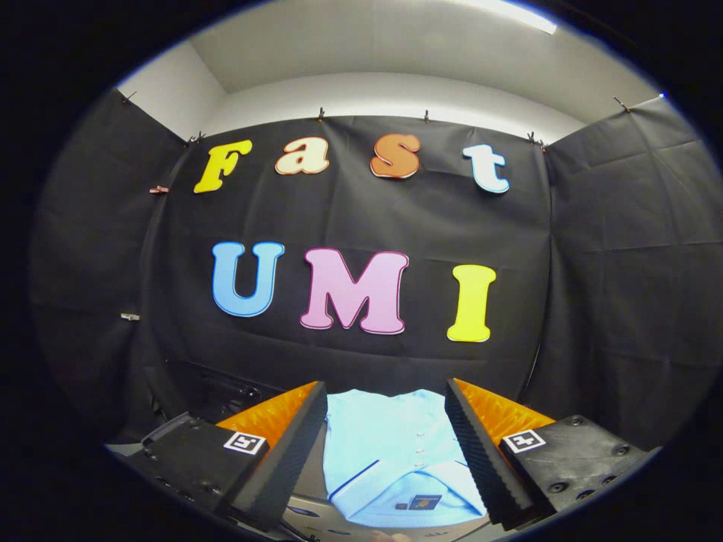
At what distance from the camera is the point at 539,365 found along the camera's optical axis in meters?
0.689

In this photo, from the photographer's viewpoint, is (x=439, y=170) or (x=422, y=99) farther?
(x=422, y=99)

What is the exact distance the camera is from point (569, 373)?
1.780 feet

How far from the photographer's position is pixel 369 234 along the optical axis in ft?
2.875

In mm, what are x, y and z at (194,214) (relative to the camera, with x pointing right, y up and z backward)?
(-823, 319, -974)

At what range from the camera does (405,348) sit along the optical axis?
79.8cm

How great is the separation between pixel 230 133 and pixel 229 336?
125.2cm

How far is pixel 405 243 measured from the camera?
2.815ft

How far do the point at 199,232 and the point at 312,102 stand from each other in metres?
1.498

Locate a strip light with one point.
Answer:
(510, 10)

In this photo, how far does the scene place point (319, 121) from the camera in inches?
39.23

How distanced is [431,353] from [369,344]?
221 millimetres

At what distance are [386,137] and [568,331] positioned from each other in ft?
3.810

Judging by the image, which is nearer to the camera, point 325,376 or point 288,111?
point 325,376

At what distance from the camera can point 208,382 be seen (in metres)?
0.511

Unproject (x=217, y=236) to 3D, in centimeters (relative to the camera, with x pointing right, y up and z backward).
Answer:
(-63.3, 17.5, -93.7)

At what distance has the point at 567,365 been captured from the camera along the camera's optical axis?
56.8cm

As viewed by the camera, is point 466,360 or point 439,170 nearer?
point 466,360

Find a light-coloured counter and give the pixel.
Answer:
(308, 516)
